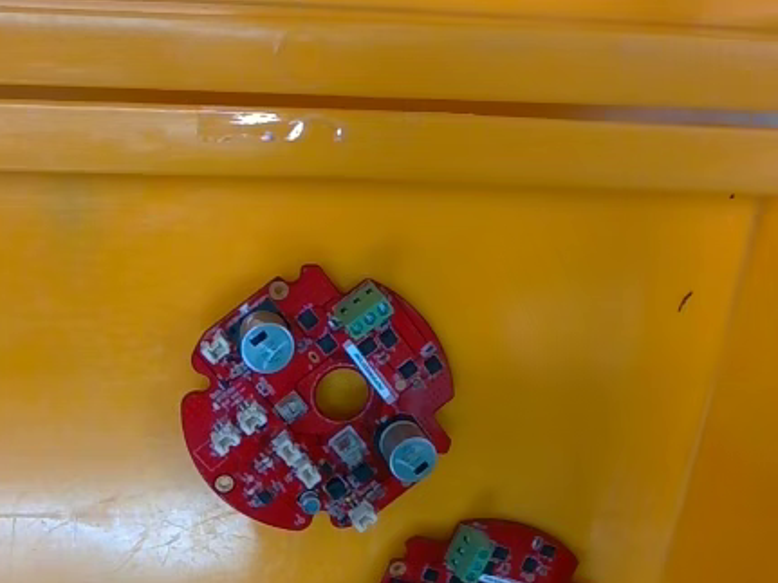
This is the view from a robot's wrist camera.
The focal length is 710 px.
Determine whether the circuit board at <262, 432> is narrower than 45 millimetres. no
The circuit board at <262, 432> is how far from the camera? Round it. Maybe 0.24 metres.
